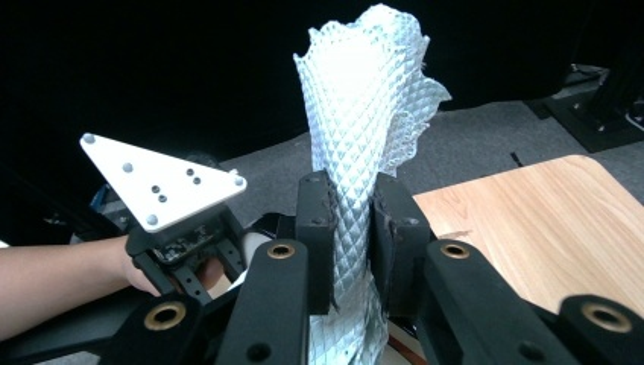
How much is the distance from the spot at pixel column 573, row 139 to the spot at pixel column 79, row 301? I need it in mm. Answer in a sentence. That's roughly 1498mm.
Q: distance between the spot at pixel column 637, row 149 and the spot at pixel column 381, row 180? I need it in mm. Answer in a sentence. That's roughly 1505mm.
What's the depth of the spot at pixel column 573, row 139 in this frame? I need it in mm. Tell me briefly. About 1213mm.
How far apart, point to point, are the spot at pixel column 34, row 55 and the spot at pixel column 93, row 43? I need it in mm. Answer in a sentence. The distance is about 175mm.
